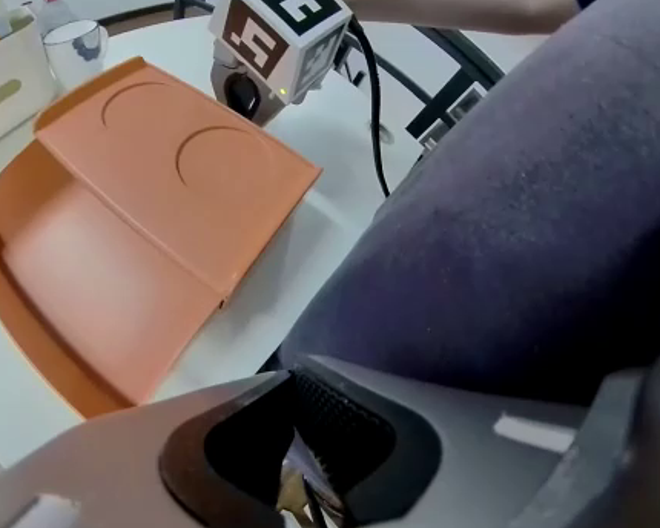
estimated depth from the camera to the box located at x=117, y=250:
15.4 centimeters
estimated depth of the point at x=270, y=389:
9.0 centimeters
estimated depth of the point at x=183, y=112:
15.4 centimeters
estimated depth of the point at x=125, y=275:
15.3 centimeters
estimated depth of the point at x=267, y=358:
20.6 centimeters
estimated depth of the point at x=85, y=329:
12.6 centimeters
